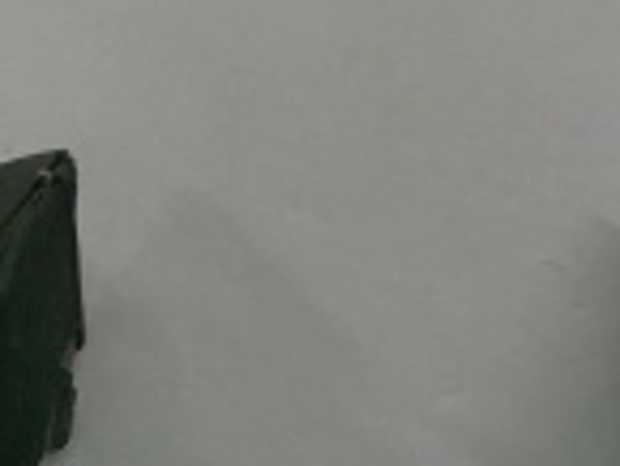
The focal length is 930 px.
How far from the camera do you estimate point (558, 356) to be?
109mm

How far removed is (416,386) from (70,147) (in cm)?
5.3

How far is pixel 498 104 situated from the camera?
123 mm

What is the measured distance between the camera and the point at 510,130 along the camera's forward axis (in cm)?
12.1

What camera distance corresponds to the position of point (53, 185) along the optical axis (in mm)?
85

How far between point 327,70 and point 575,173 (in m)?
0.04

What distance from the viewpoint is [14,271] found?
0.07 meters

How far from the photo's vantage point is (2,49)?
12.6cm

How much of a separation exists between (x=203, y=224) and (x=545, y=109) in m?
0.05

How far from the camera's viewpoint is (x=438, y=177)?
0.389ft

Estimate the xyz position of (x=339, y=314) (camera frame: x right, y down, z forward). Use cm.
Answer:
(0.4, 0.9, 11.1)

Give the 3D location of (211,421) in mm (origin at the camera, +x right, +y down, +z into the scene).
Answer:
(-11, 21, 105)

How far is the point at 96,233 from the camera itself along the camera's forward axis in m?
0.12

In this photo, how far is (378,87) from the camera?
0.12 m

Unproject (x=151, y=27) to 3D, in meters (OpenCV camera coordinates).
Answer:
(-0.022, -0.029, 0.128)

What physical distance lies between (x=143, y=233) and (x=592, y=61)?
0.07 meters

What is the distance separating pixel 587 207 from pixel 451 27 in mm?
32
